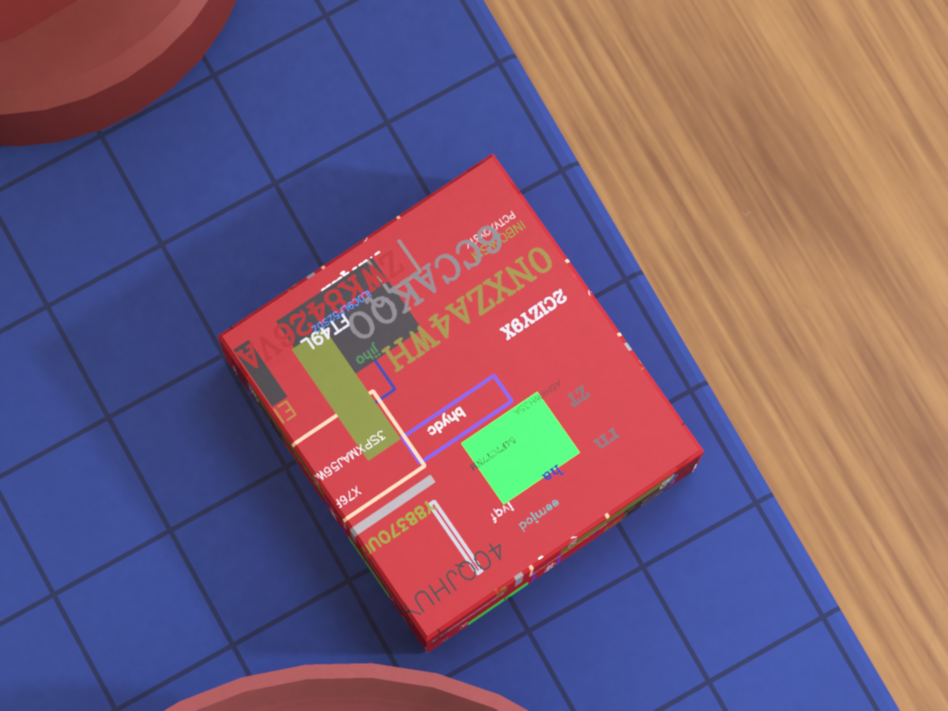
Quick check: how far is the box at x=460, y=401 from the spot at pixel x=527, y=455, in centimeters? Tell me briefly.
1.9 centimeters or so.
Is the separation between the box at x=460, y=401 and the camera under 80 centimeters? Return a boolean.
true
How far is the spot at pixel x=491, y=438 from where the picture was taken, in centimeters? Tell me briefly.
About 65.1 centimeters from the camera.
